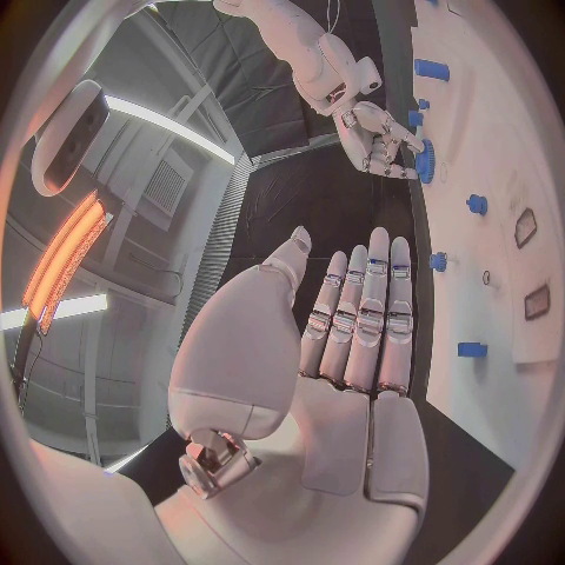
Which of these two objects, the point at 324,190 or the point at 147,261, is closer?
the point at 324,190

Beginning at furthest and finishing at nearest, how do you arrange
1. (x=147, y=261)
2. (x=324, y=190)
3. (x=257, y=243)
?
(x=147, y=261), (x=257, y=243), (x=324, y=190)

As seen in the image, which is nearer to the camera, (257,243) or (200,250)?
(257,243)

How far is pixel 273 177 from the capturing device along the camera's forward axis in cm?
116.1

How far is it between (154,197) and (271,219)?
1.402 meters

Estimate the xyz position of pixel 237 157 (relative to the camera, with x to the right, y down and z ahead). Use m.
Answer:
(-0.550, -1.208, 1.592)

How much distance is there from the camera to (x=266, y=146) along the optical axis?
1172 mm

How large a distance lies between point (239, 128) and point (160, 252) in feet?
4.391

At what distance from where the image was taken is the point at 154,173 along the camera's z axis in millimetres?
1229

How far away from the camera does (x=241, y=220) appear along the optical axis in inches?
48.77

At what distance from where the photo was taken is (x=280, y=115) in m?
0.956

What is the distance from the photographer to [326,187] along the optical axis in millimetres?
891

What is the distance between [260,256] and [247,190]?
1.995ft

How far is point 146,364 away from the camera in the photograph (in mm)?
1381

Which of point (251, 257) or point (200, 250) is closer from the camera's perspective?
point (251, 257)

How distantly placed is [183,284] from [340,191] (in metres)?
1.697

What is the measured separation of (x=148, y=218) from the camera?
4.245ft

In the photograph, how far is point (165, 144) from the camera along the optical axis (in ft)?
4.043

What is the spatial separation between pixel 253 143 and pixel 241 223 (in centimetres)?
59.1

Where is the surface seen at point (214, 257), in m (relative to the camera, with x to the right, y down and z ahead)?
(-0.629, -0.206, 1.356)

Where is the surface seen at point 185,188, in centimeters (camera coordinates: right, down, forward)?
(-120.6, -94.6, 159.2)

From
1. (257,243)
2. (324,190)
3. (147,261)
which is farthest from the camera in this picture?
(147,261)

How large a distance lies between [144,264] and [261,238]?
1.391m
